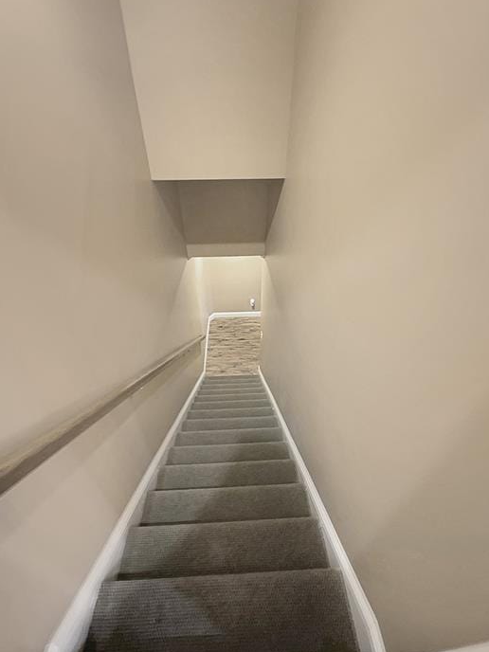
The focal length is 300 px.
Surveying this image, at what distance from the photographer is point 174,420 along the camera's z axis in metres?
2.46

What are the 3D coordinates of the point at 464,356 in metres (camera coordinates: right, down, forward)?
(0.38, 0.05, 0.52)

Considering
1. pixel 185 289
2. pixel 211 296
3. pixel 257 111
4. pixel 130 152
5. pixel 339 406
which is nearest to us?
pixel 339 406

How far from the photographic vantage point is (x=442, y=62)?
1.74 feet

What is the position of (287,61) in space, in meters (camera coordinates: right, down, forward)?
(0.26, -1.63, 1.82)

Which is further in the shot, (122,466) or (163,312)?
(163,312)

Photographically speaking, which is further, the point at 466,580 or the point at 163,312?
the point at 163,312

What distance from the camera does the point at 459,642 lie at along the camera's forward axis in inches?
22.7

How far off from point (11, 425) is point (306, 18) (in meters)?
2.12

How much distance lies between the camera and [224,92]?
193 centimetres

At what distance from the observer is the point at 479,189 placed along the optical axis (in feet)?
1.55

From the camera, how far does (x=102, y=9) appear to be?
1.35 metres

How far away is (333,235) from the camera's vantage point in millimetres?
1147

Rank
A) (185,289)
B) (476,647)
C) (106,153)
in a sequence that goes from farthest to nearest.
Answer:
(185,289)
(106,153)
(476,647)

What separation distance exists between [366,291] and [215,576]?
45.2 inches

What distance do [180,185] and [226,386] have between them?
279cm

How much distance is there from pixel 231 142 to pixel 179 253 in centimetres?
129

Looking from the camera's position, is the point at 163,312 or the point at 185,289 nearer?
the point at 163,312

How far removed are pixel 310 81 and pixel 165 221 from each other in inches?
58.7

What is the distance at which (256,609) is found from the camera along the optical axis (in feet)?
3.37

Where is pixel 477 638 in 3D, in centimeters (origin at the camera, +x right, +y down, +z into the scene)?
(41, 55, 53)

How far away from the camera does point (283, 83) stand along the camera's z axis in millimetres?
1910

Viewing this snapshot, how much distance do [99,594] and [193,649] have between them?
0.37 m
